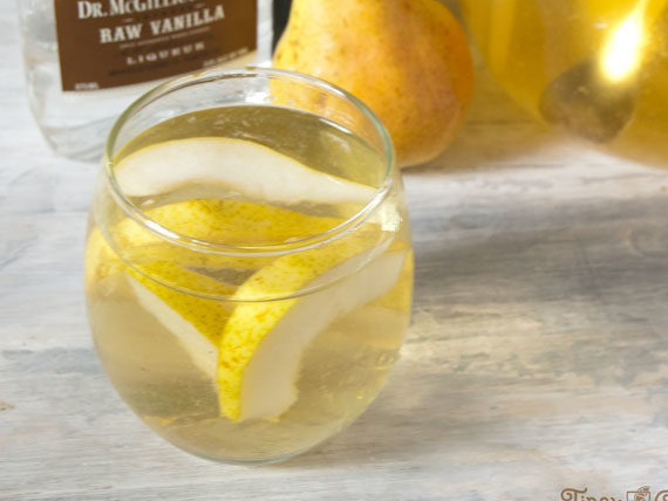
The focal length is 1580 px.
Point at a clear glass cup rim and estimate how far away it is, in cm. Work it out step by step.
Pixel: (237, 247)
Opposite edges: (103, 158), (394, 170)
Span in the image = sqrt((394 - 103)**2 + (170 - 158)**2) = 291 px
Real span ~ 7.6 cm
Depth = focal length * real span / span in the image = 1580 * 7.6 / 291 = 41.3 cm
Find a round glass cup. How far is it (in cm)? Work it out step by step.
Pixel: (250, 261)
Opposite edges: (246, 461), (250, 68)
Span in the image = sqrt((250 - 246)**2 + (461 - 68)**2) = 393 px
Real span ~ 10.6 cm
Depth = focal length * real span / span in the image = 1580 * 10.6 / 393 = 42.6 cm
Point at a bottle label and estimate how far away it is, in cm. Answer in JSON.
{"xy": [156, 22], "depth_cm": 54.3}
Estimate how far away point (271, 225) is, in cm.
43.3
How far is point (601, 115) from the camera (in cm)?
54.4
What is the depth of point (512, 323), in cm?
51.4
